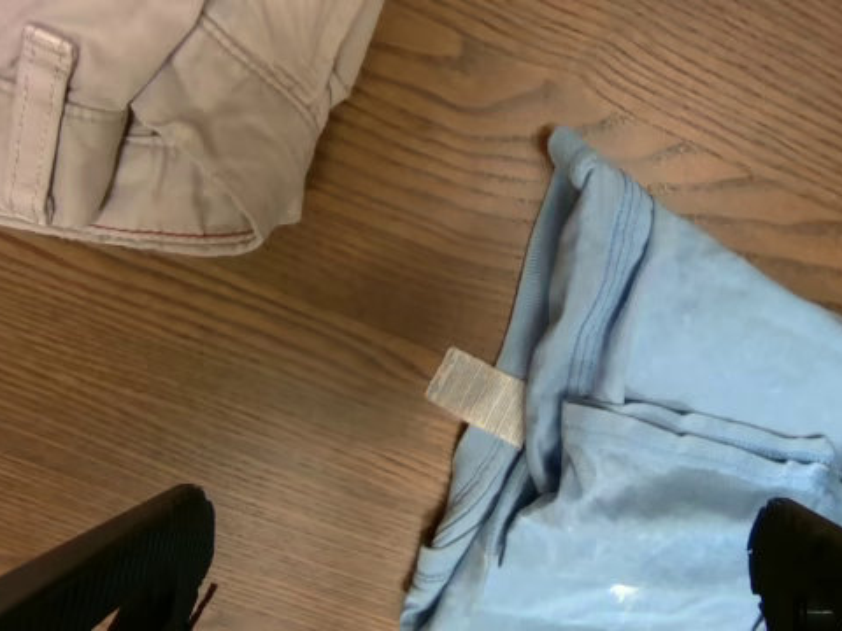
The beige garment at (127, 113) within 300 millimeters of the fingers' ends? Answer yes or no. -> Yes.
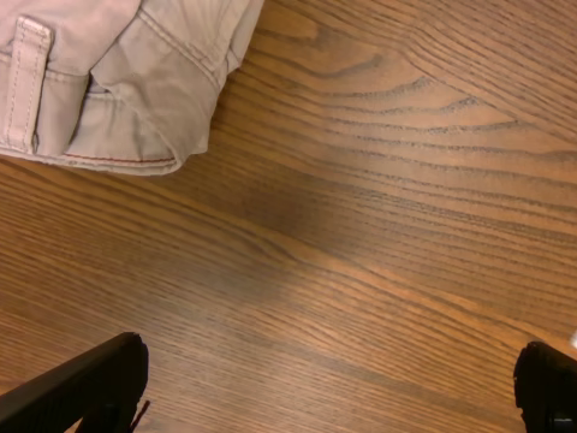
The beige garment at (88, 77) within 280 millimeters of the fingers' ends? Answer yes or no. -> Yes.
